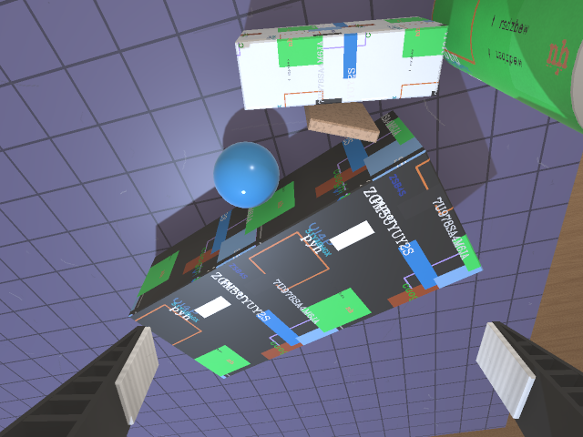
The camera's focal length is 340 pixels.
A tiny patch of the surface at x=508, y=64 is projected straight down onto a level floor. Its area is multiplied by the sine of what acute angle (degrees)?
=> 0
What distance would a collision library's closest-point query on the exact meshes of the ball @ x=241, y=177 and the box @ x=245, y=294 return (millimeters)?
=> 3
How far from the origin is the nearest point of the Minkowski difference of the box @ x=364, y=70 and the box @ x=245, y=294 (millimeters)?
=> 21
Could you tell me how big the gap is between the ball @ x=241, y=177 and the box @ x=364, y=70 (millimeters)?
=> 29
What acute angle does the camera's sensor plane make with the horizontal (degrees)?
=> 36
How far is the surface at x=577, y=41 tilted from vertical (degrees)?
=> 1
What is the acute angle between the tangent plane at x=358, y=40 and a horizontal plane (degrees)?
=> 0
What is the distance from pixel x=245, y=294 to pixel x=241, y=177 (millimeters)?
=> 79
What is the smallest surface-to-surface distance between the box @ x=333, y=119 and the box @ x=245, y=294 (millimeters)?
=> 11
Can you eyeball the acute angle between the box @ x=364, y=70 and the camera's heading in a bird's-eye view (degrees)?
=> 88
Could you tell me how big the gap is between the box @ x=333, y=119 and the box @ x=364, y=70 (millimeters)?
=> 5
